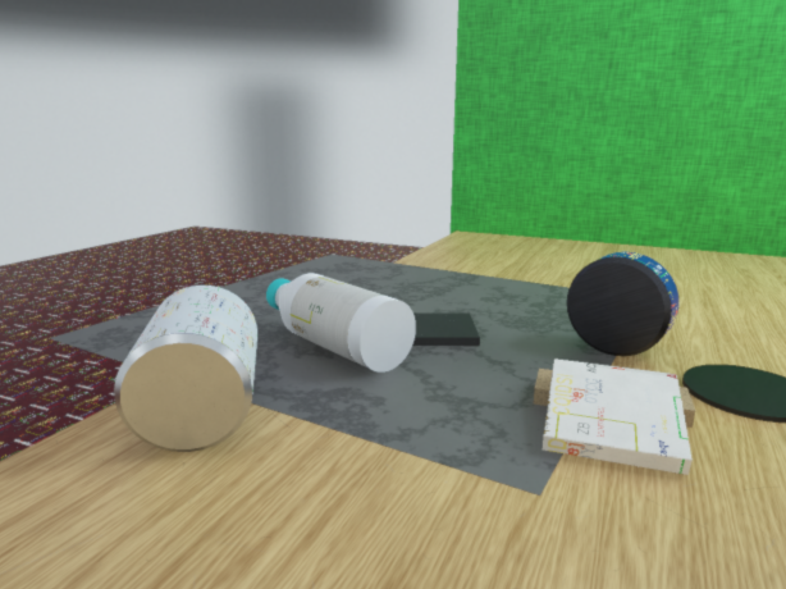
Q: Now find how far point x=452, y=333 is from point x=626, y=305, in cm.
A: 14.7 cm
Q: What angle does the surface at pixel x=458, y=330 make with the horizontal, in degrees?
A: 1°
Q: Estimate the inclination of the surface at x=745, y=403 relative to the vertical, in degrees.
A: 90°
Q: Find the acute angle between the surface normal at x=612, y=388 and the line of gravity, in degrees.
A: 12°
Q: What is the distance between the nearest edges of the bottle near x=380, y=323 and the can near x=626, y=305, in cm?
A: 13.9 cm
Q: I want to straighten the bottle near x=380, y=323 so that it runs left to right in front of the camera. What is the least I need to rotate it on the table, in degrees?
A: 48°
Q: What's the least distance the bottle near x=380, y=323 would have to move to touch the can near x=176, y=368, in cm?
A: 5.1 cm
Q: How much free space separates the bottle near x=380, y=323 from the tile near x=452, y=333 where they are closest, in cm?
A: 2.0 cm
